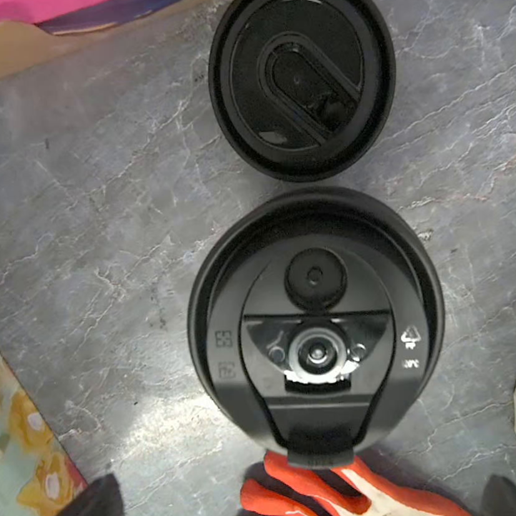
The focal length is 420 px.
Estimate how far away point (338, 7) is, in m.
0.18
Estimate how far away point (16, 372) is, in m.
0.27
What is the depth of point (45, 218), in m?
0.25
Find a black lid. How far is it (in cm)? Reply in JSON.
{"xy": [300, 81], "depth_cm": 19.0}
